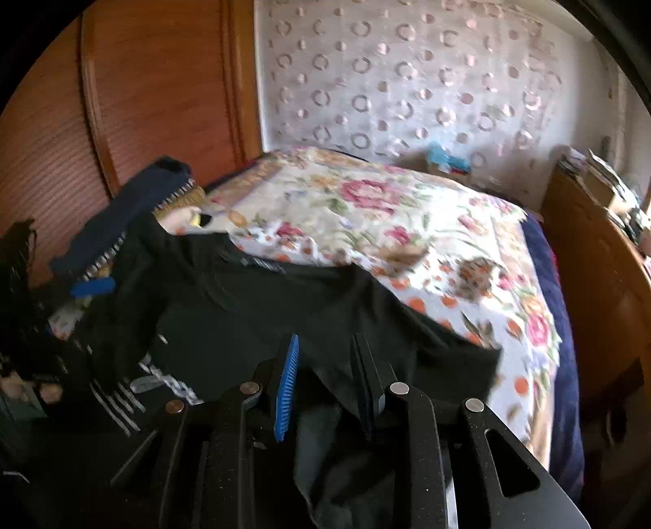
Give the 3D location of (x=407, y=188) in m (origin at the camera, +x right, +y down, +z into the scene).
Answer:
(0.371, -0.396, 1.048)

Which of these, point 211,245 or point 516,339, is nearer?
point 516,339

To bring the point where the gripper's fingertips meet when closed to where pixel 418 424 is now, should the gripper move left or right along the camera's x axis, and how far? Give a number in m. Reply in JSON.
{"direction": "right", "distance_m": 0.025}

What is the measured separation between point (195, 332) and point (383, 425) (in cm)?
21.5

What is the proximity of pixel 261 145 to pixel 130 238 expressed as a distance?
7.366 ft

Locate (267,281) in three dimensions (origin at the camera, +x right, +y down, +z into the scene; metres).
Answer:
(-0.061, 0.004, 0.274)

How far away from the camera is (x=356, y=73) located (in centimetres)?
142.8

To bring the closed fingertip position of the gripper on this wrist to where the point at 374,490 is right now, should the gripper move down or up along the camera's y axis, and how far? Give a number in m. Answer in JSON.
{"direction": "down", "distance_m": 0.111}

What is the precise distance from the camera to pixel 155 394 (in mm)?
177

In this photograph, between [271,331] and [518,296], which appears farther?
[518,296]

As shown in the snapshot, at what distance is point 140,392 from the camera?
0.18m

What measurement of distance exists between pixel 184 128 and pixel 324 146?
1361mm

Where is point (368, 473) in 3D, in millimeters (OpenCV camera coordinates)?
(31, 137, 140)

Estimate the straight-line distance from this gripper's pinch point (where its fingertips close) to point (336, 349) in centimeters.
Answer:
8.8

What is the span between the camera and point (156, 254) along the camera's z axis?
0.983ft

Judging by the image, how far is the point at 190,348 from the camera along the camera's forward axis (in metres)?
0.21

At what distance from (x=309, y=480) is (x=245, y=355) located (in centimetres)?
11.9

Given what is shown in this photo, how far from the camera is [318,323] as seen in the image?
0.770 feet

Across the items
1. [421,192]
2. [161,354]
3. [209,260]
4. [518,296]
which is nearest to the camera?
[161,354]

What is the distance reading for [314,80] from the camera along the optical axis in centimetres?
156.4

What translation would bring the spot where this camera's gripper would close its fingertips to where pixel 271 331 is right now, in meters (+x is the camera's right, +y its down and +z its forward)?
(-0.049, 0.012, 0.101)

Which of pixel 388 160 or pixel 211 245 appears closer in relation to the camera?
pixel 211 245

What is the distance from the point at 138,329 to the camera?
0.22m

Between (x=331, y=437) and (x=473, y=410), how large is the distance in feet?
0.43

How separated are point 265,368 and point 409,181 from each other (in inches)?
47.33

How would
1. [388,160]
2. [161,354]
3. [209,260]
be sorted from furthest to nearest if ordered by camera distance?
[388,160] > [209,260] > [161,354]

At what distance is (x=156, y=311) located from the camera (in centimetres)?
23.9
